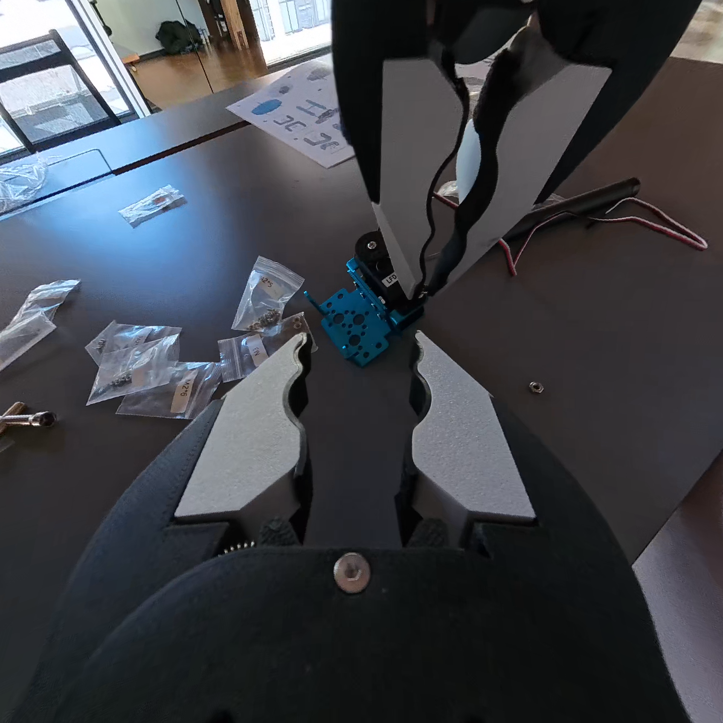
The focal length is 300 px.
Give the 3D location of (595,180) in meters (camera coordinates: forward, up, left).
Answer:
(0.278, 0.166, -0.215)

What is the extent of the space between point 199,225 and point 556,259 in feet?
1.065

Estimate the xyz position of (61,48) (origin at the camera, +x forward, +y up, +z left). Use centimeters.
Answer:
(147.5, 152.1, 145.8)

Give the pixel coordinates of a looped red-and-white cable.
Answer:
[665, 223]

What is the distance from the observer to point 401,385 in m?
0.187

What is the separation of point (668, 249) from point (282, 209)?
325 millimetres

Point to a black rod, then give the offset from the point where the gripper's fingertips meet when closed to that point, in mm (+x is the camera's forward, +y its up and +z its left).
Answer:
(579,203), offset (90, 112, -175)

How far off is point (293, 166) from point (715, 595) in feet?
1.485

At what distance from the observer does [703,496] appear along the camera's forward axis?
0.143m

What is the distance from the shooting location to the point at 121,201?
0.342m

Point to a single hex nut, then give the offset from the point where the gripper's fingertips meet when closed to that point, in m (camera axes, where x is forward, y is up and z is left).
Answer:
(534,387), offset (0.025, -0.030, -0.102)

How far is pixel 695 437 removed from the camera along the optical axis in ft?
0.507

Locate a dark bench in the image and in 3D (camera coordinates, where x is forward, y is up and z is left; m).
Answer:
(234, 234), at (0.289, 0.121, 0.121)

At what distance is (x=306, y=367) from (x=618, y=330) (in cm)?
19.9

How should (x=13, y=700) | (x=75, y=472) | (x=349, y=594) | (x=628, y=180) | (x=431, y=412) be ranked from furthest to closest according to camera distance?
(x=628, y=180)
(x=75, y=472)
(x=13, y=700)
(x=431, y=412)
(x=349, y=594)

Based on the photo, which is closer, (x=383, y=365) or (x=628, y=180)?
(x=383, y=365)

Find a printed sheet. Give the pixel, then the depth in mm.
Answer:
(297, 117), 419 mm

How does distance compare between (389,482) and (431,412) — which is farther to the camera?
(389,482)

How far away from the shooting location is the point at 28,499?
0.556 feet

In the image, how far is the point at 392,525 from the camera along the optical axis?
147 mm

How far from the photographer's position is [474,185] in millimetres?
124

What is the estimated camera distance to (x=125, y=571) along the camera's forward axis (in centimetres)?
5.4

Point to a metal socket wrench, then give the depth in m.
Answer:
(35, 420), 0.187 m
